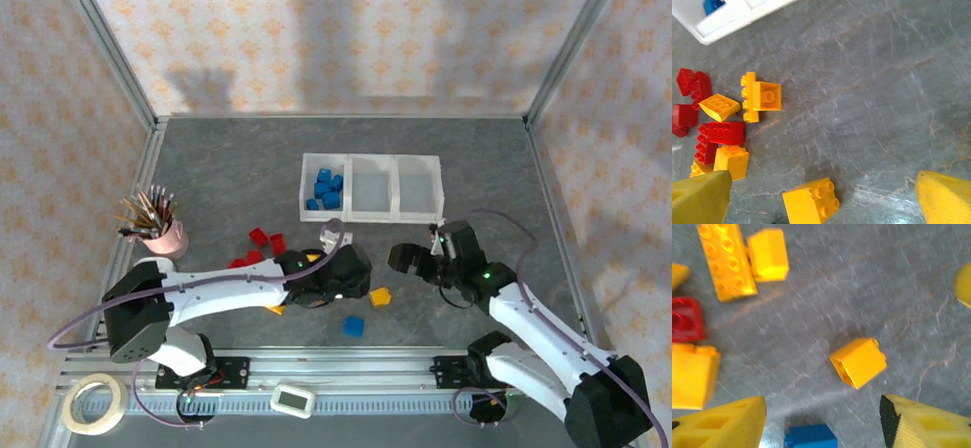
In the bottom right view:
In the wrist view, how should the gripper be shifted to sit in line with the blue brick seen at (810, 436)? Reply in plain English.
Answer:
To line the gripper up with the blue brick seen at (810, 436), it should move 1.0 cm left and 8.0 cm down.
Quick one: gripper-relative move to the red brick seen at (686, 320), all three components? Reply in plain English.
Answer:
From the current fingertip position, the red brick seen at (686, 320) is reached by moving 10.2 cm left, 2.4 cm up and 5.8 cm forward.
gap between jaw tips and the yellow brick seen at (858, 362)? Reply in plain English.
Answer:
Distance from the claw tips to the yellow brick seen at (858, 362) is estimated at 8.2 cm.
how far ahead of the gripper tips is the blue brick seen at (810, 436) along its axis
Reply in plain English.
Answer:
Projected onto the approach axis, the distance from the fingertips to the blue brick seen at (810, 436) comes to 3.9 cm.
